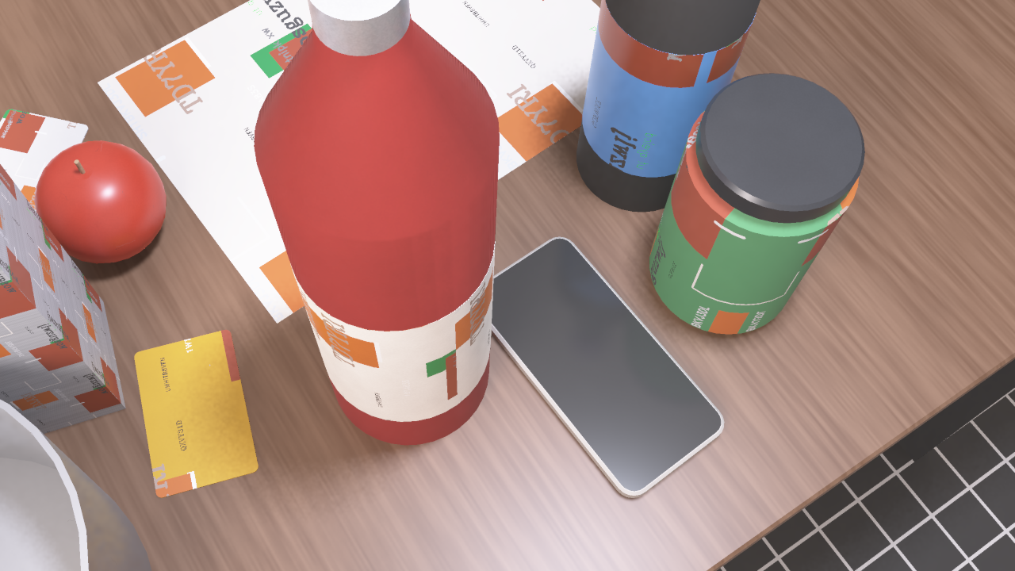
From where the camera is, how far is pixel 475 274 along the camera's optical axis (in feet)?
1.378

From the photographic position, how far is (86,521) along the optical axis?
16.96 inches

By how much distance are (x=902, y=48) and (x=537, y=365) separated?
340 millimetres

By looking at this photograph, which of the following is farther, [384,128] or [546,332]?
[546,332]

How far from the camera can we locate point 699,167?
50.0 cm

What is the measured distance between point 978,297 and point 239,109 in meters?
0.464

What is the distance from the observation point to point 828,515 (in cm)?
117.1

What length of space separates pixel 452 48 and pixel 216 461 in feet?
0.995

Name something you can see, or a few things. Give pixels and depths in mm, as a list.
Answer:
- jar (754, 201): 475 mm
- phone (600, 368): 579 mm

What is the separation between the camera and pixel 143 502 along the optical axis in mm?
547

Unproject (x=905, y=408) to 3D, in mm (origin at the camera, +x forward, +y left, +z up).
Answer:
(583, -223, -69)

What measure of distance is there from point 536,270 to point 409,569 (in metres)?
0.182

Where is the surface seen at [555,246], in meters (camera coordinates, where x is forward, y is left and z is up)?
(0.612, -0.028, 0.023)

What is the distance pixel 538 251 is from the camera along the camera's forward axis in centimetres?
61.0

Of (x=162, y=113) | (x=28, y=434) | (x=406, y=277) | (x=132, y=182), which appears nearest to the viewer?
(x=406, y=277)

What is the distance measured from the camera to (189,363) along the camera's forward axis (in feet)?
1.904

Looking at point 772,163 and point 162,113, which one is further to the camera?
point 162,113

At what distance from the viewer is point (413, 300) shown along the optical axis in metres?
0.403
